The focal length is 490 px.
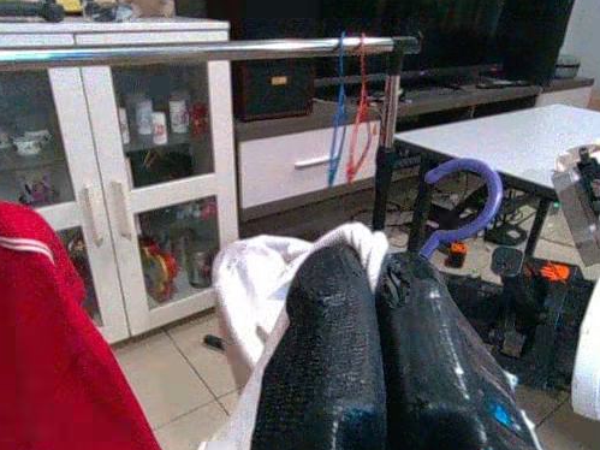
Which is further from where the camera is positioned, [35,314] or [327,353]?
[35,314]

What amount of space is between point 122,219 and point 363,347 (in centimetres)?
122.2

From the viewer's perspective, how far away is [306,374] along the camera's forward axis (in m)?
0.062

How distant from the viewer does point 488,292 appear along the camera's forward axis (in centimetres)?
21.6

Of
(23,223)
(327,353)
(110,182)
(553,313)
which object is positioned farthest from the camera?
(110,182)

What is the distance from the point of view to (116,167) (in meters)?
1.146

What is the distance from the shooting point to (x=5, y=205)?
0.443m

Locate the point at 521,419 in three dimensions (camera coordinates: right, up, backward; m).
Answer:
(0.028, -0.025, -0.061)

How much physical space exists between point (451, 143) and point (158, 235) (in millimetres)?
809

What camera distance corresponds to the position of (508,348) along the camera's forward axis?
216 millimetres

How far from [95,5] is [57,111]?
0.242 m

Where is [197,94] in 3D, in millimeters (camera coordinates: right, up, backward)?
(-245, 317, -1204)

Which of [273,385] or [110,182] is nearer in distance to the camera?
[273,385]

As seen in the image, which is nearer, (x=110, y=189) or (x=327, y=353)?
(x=327, y=353)

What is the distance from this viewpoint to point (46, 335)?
487 millimetres

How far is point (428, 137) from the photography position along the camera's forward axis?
0.902 metres

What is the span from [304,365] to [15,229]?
450 millimetres

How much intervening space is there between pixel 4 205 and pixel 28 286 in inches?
3.07

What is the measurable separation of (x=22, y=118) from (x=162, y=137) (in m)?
0.290

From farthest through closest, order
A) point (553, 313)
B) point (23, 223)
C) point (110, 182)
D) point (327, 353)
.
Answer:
point (110, 182), point (23, 223), point (553, 313), point (327, 353)

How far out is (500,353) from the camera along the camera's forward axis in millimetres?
217

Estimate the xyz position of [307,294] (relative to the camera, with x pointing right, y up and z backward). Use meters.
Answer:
(0.001, -0.010, -0.071)

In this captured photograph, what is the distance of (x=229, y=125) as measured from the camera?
1.252m
